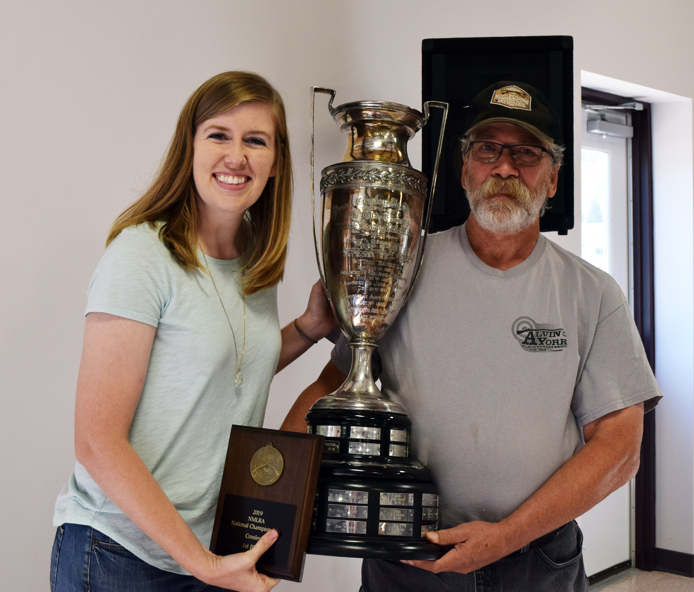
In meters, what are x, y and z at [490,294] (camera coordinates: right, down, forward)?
(0.30, 0.00, 1.37)

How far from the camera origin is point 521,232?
1405 mm

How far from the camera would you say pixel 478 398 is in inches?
51.1

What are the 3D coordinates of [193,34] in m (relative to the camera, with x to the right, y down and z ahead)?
(-0.48, -0.82, 2.02)

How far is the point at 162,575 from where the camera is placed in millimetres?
1116

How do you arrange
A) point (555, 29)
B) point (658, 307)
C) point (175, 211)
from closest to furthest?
point (175, 211)
point (555, 29)
point (658, 307)

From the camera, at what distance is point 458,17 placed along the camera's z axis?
2.63 meters

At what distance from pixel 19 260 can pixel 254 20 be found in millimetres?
1084

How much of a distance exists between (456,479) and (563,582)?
1.05ft

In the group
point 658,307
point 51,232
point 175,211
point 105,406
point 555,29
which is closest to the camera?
point 105,406

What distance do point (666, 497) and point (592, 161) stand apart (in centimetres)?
185

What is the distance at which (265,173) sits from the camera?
121cm

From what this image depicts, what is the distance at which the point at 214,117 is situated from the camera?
1170mm

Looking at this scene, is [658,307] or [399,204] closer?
[399,204]

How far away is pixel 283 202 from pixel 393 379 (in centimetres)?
44

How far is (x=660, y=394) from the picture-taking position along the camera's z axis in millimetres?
1305

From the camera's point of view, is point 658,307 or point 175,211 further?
point 658,307

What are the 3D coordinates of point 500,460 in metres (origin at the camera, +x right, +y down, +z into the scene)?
(0.30, 0.32, 1.28)

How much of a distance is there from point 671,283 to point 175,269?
3146 millimetres

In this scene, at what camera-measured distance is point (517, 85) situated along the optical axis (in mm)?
1378

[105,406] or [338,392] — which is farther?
[338,392]

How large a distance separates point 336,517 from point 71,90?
1400mm

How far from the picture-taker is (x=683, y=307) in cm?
345
